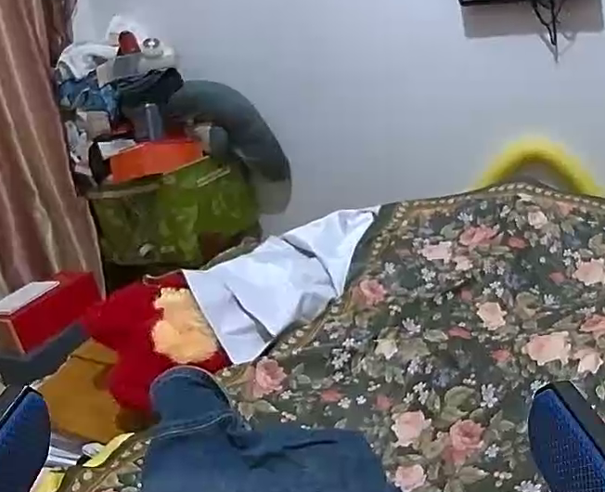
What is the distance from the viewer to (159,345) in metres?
0.810

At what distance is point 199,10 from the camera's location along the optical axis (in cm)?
198.0

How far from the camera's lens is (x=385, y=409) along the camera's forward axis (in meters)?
0.649

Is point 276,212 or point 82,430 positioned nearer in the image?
point 82,430

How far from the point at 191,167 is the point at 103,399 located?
110.6cm

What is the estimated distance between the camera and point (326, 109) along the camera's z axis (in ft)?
6.237

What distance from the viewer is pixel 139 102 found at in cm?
181.8

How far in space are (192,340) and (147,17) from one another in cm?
171.7

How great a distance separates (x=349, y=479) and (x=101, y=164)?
1.631 meters

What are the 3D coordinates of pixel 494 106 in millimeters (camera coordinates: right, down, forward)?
(586, -420, 1629)

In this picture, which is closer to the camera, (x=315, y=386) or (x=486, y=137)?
(x=315, y=386)

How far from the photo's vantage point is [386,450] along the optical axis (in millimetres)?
602

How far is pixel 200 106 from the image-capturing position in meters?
1.830

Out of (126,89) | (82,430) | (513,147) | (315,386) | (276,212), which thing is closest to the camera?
(315,386)

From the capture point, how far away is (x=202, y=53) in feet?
6.707

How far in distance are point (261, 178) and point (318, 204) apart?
0.240 meters

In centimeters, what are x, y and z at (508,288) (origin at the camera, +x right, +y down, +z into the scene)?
(31.1, 6.6, 82.2)

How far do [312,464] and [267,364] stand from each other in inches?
10.65

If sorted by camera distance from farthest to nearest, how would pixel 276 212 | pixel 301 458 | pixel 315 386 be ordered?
pixel 276 212
pixel 315 386
pixel 301 458

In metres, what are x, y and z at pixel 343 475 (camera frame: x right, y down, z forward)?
(0.035, 0.193, 0.450)

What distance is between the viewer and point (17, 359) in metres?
1.170

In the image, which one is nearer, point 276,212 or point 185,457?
point 185,457

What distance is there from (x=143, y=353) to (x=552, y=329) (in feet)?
1.834
